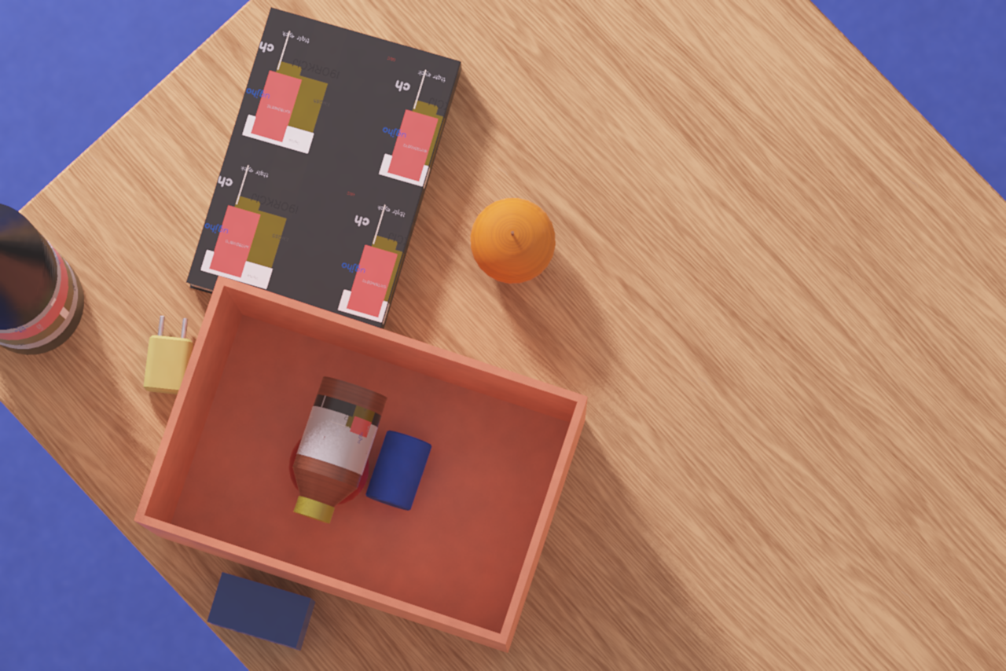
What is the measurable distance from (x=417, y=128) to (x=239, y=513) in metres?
0.347

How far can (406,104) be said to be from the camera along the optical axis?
2.806 meters

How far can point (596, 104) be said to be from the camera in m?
2.834

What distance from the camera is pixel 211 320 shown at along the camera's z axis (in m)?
2.643

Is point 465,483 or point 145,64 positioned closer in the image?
point 465,483

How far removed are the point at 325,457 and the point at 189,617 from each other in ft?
3.102

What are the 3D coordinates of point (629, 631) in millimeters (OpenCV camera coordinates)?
(103, 240, 2777)

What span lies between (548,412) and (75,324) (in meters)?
0.395

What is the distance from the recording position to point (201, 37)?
3.662m

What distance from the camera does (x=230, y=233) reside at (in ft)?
9.167

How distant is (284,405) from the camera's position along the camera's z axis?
9.192 feet

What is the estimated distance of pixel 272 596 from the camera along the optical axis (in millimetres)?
2731

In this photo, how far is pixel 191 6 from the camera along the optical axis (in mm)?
3667

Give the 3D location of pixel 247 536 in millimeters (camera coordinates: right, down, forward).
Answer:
(-208, 163, 2788)

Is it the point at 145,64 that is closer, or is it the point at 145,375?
the point at 145,375

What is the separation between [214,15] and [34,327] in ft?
3.397
